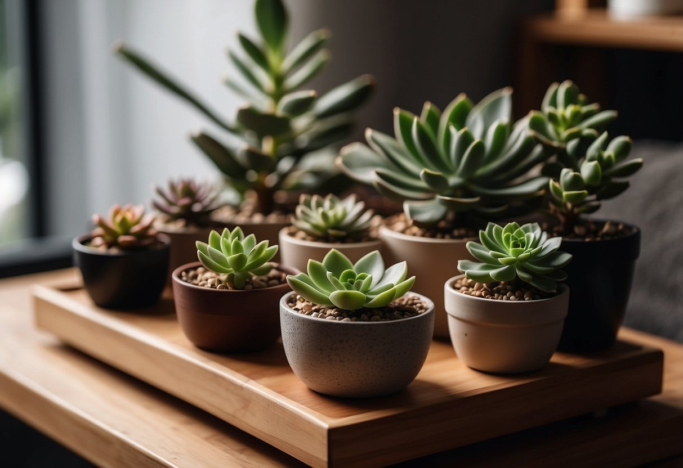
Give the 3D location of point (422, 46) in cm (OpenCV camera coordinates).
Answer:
(15, -34, 155)

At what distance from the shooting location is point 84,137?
74.9 inches

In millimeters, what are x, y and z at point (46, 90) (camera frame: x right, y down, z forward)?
(-670, -327, 1923)

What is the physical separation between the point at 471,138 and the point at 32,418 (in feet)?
1.89

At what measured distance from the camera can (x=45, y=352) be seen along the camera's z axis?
1.05m

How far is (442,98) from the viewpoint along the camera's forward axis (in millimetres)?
1603

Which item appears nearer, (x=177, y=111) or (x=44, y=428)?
(x=44, y=428)

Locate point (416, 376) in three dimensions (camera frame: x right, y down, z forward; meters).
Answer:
(0.07, 0.13, 0.75)

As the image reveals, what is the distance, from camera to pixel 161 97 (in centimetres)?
176

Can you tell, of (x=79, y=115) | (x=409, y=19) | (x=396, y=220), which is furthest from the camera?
(x=79, y=115)

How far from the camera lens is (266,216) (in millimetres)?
1106

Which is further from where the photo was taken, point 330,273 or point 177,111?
point 177,111

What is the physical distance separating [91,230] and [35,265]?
1.28 ft

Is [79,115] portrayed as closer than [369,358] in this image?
No

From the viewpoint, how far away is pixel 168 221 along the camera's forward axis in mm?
1058

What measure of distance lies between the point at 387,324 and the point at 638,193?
2.53 ft

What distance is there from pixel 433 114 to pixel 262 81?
1.04 ft

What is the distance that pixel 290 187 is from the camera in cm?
113

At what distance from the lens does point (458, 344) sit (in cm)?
79

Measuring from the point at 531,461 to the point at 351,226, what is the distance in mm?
311

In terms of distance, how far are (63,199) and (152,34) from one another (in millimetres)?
460

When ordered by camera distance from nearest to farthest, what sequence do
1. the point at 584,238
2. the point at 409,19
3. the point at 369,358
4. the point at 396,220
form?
the point at 369,358 < the point at 584,238 < the point at 396,220 < the point at 409,19

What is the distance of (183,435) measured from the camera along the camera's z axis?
80 cm
